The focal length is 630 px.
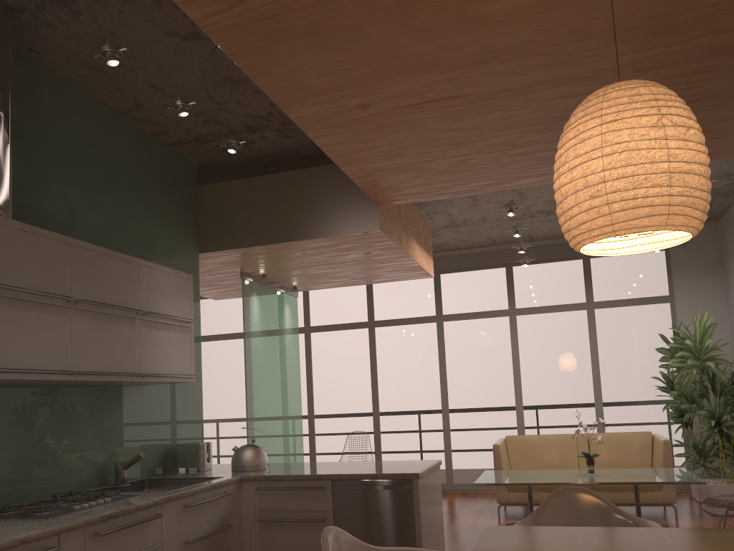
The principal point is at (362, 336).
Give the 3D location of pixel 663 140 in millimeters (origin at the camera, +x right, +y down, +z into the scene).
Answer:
(769, -502, 1616)

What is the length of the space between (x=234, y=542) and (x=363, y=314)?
18.7 ft

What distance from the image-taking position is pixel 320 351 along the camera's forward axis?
377 inches

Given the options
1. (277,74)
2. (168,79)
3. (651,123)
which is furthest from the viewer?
(168,79)

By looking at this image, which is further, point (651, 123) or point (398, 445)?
point (398, 445)

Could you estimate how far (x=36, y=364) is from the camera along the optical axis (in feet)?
9.92

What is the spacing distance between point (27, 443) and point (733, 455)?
6.51m

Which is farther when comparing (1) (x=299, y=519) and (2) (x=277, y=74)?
(1) (x=299, y=519)

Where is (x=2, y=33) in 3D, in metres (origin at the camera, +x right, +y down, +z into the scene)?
(-1.76, -1.48, 3.10)

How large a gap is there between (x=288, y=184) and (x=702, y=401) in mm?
4801

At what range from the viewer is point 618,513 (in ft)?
10.2

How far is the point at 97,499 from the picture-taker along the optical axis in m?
3.32

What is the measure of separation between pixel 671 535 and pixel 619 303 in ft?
21.5

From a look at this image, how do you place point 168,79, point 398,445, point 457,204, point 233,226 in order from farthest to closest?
point 398,445 → point 457,204 → point 233,226 → point 168,79

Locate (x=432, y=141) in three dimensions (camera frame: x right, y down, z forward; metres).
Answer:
(0.40, -1.11, 3.59)

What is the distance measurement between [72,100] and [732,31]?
3598 millimetres

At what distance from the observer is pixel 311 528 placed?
158 inches

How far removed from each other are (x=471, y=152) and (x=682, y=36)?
1344 mm

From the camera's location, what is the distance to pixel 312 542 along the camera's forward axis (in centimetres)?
400

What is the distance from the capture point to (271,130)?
15.6 ft

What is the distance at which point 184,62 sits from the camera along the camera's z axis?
375 cm

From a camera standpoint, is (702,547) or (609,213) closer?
(609,213)

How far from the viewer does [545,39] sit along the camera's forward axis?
2.60 meters
